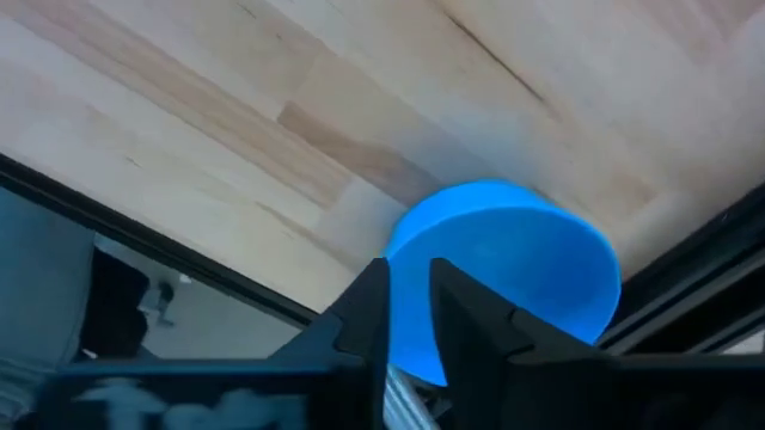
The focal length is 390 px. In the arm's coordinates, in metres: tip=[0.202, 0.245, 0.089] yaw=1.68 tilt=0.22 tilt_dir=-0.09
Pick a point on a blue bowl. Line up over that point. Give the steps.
Blue bowl: at (564, 293)
Where the gripper would land: (411, 146)
Offset right in the picture ≈ 0.084 m
Offset up in the picture ≈ -0.073 m
Picture right, in the arm's axes = (cos(yaw), sin(yaw)) = (cos(1.68), sin(1.68)) = (-0.109, 0.994)
Picture up, in the arm's axes = (-sin(yaw), cos(yaw)) = (-0.994, -0.109)
Move = offset right · picture right + offset up · picture up = 0.084 · (-0.109, 0.994) + (-0.073) · (-0.994, -0.109) = (0.063, 0.091) m
Goal = tip + move = (0.202, 0.245) + (0.063, 0.091) = (0.265, 0.336) m
Length of the move = √(0.063² + 0.091²) = 0.111 m
Already lined up (within 0.02 m)? 0.111 ≥ 0.02, so no
